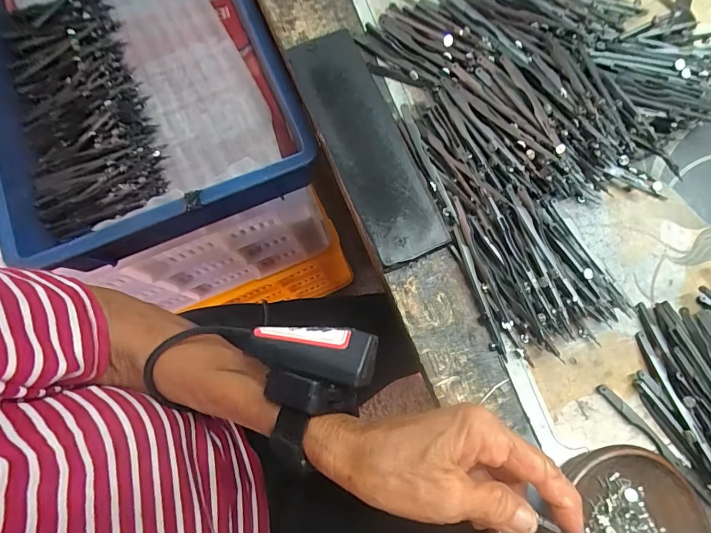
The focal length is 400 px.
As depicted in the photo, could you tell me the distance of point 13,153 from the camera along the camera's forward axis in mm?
427

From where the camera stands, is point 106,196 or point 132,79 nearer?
point 106,196

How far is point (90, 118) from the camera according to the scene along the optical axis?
1.447 ft

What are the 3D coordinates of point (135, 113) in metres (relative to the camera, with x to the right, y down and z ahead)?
(-0.226, -0.160, 0.448)

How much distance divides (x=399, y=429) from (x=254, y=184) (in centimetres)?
26.2

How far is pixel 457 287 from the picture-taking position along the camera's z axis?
30.8 centimetres

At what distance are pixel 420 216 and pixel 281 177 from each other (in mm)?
148

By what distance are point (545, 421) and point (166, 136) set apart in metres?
0.472

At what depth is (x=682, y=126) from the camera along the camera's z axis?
1.001 ft

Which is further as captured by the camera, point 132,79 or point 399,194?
point 132,79

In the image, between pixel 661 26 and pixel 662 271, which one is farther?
pixel 661 26

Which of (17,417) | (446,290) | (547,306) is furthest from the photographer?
(446,290)

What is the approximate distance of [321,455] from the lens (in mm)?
214

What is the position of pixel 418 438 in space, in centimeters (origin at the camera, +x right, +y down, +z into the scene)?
(3.3, 8.7, 20.2)

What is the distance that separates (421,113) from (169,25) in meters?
0.356

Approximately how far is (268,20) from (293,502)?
1.451 ft

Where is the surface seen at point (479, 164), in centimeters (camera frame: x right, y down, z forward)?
(9.8, -8.0, 30.6)

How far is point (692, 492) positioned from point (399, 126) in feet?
1.109

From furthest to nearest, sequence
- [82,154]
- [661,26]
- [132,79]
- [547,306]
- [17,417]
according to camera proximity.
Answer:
[132,79] → [82,154] → [661,26] → [547,306] → [17,417]

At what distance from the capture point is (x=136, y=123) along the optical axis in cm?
44.6

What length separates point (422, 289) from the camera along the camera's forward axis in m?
0.310

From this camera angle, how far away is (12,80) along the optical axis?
46.2 cm

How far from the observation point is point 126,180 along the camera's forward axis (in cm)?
41.1
